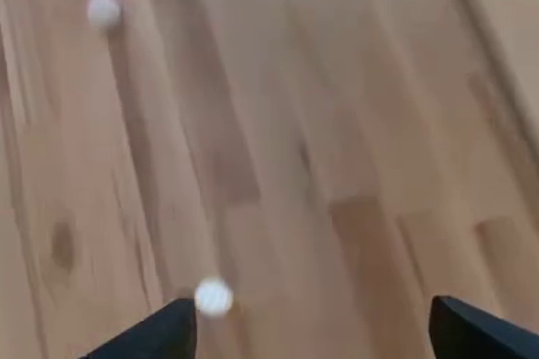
Q: How much jaw opening does the small white cap require?
A: 2.7 cm
Q: How far back from the lens is the small white cap?
A: 32.2 cm
